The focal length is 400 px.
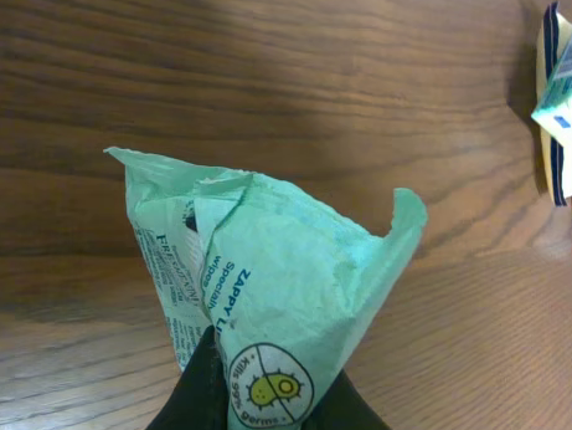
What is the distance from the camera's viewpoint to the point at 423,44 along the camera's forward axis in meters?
0.238

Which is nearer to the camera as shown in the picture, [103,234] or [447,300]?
[103,234]

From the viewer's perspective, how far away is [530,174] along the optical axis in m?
0.313

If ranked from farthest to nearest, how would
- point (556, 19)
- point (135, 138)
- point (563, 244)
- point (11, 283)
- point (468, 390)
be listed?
point (563, 244)
point (556, 19)
point (468, 390)
point (135, 138)
point (11, 283)

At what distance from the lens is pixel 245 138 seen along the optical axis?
161 millimetres

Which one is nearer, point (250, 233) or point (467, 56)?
point (250, 233)

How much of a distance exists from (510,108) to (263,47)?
213 mm

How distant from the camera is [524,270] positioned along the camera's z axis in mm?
301

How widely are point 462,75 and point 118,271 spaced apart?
0.780ft

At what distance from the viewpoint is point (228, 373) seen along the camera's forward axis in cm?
6.8

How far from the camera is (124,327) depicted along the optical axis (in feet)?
0.427

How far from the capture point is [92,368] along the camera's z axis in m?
0.123

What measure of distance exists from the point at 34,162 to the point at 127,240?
3.7 centimetres

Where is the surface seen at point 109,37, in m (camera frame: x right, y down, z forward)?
(-0.060, -0.060, 0.130)

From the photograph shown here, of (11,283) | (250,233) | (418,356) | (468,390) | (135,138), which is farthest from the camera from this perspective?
(468,390)

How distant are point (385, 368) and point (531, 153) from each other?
0.211 meters

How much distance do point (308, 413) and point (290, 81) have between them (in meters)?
0.145

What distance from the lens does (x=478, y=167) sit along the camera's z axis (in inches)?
10.59

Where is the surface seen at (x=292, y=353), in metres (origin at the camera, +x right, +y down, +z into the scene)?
(0.001, 0.023, 0.067)

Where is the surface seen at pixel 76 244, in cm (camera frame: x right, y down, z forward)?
(-6.6, 0.9, 12.1)

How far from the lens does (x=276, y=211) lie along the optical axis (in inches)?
3.19

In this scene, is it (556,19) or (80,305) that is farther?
(556,19)

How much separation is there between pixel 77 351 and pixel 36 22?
4.05 inches
